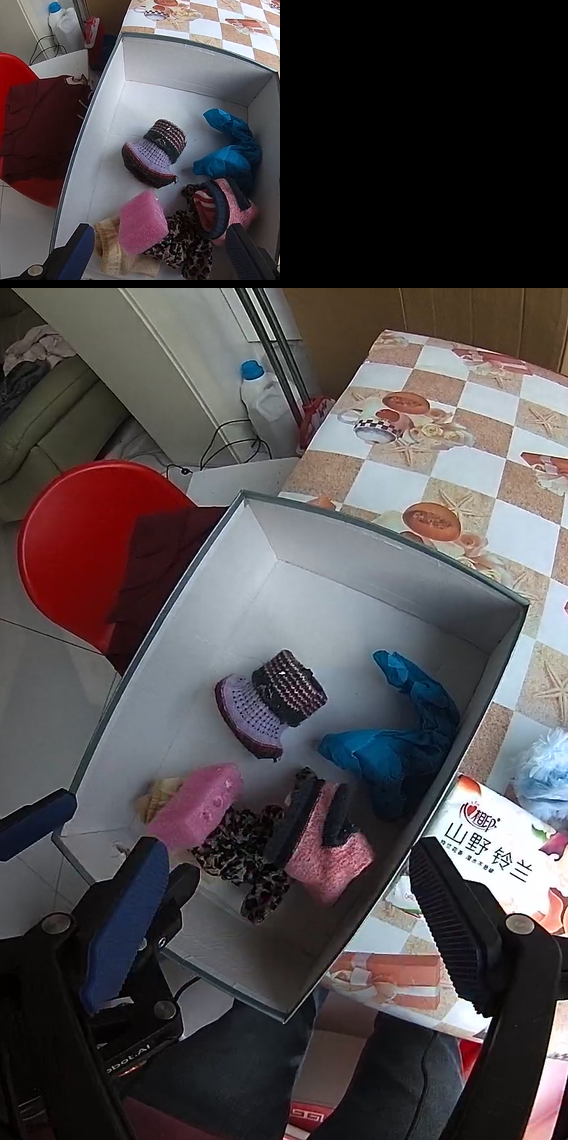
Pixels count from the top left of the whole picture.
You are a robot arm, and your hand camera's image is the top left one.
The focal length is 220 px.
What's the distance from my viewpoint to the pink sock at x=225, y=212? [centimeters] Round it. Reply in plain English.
It's roughly 18 cm from the lens.
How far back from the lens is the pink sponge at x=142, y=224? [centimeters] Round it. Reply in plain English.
Roughly 18 cm from the viewpoint.
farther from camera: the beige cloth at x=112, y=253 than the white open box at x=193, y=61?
no
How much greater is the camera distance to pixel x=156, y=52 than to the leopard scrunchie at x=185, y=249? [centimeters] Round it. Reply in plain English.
The gap is 6 cm.
